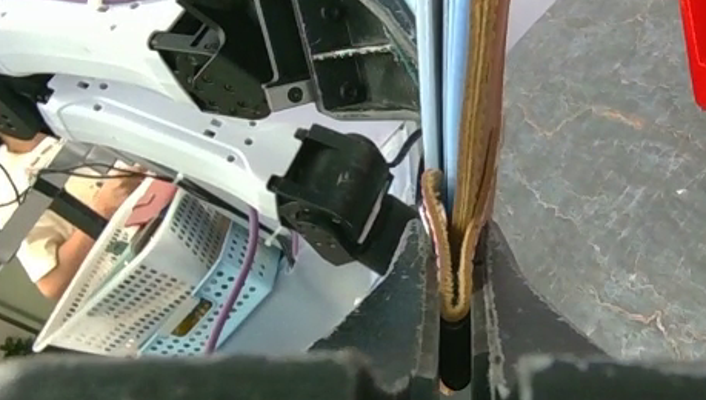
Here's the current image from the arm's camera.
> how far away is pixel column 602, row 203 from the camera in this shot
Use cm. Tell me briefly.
42.7 cm.
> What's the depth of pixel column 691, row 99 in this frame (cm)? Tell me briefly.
40.4 cm or so.
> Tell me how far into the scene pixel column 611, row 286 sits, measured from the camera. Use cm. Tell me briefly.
I'd estimate 37.9 cm.
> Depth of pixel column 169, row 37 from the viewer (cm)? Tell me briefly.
Somewhere near 39.0 cm.
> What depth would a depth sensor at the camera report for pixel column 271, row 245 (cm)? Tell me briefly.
It's about 92.1 cm away.
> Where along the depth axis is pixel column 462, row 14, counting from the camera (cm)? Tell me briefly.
Maybe 10.5 cm.
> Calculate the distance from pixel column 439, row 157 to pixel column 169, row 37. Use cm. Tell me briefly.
My estimate is 31.2 cm.
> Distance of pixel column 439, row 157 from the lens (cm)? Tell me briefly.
Estimated at 11.3 cm.
